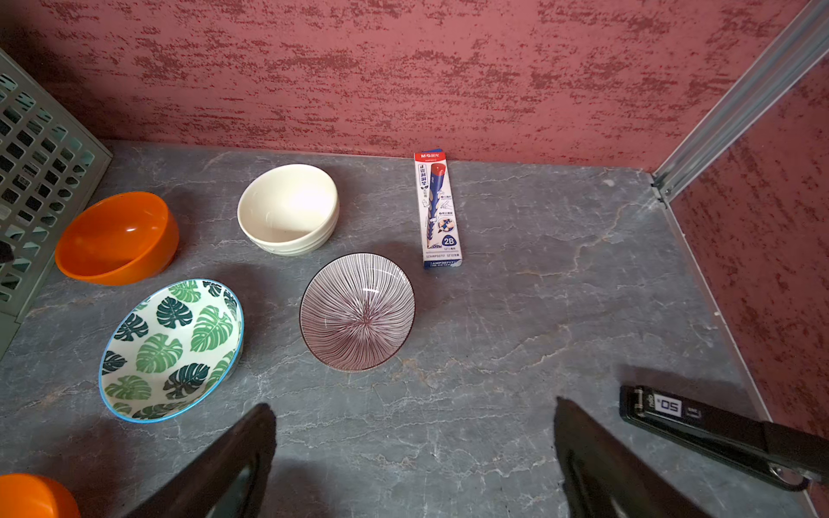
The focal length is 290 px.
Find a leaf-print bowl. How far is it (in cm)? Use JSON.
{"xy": [174, 348], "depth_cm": 30.8}
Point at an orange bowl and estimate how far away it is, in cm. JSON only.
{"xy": [119, 241], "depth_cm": 36.6}
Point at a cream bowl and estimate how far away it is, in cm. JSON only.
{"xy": [289, 202], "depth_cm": 38.5}
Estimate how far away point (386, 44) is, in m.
0.360
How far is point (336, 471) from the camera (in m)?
0.266
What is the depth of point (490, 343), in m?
0.324
